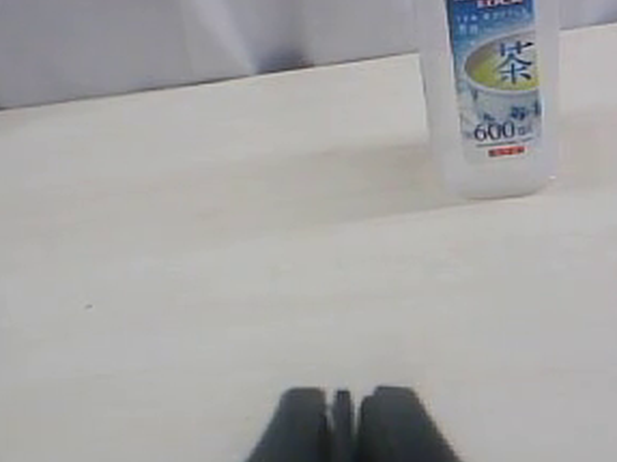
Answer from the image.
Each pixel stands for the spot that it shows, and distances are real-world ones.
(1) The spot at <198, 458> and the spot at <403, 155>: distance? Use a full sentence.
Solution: The distance of the spot at <198, 458> from the spot at <403, 155> is about 23.3 cm.
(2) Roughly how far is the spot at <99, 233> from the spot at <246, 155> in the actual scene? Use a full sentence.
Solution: The vector from the spot at <99, 233> to the spot at <246, 155> has a length of 9.7 cm.
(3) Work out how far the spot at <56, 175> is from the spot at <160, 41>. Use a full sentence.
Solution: The segment joining the spot at <56, 175> and the spot at <160, 41> has a length of 11.6 cm.
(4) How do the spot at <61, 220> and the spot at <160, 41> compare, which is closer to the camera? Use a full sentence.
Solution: Depth-wise, of the spot at <61, 220> and the spot at <160, 41>, the nearer is the spot at <61, 220>.
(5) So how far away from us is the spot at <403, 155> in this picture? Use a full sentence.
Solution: The depth at the spot at <403, 155> is 56.9 cm.
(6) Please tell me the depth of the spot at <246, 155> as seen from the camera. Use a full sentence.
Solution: The range from the camera to the spot at <246, 155> is 59.6 cm.
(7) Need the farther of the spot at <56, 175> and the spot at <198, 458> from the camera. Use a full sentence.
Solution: Looking at the spot at <56, 175> and the spot at <198, 458>, the one further back is the spot at <56, 175>.
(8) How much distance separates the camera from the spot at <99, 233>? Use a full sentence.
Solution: The distance between the lens and the spot at <99, 233> is 54.6 cm.
